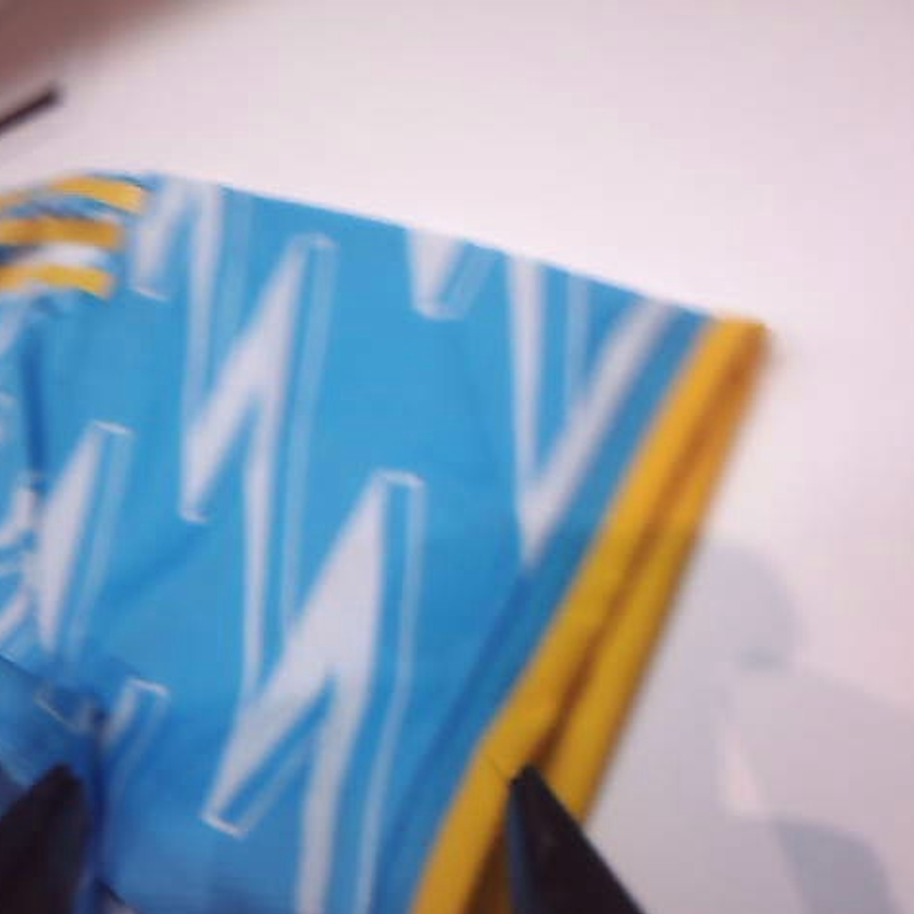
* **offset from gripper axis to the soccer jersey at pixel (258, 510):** Left 0.030 m, then down 0.063 m.
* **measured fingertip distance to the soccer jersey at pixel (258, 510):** 0.161 m.
